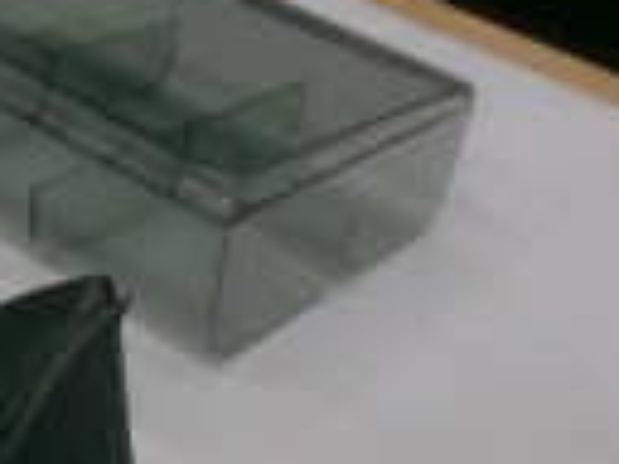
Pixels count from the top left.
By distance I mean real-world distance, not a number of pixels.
Between point x=103, y=132 and point x=191, y=326, the distance is 5.2 centimetres.
The z-distance from the camera to point x=162, y=422 is 24.6 centimetres.
Point x=191, y=326 lies at roughly 27.0 centimetres from the camera.
